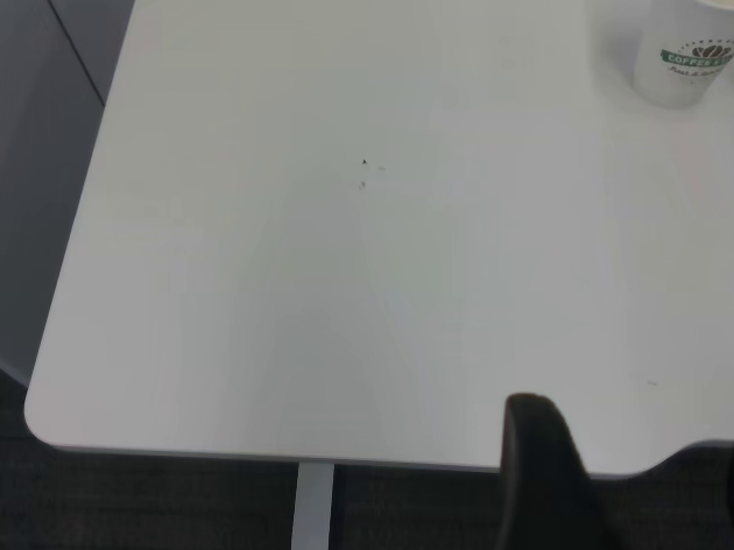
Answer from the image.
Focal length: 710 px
Operator: Tell me the distance from the viewpoint to the spot at pixel <439, 192>. Measure in cm.
Robot: 54.7 cm
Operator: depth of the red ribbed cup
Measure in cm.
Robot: I don't see the red ribbed cup anywhere in the frame.
Operator: From the camera's point of view, is the spot at pixel <231, 401> or the spot at pixel <338, 120> farther away?
Robot: the spot at pixel <338, 120>
Operator: depth from camera for the cup
Measure in cm.
Robot: 51.8 cm
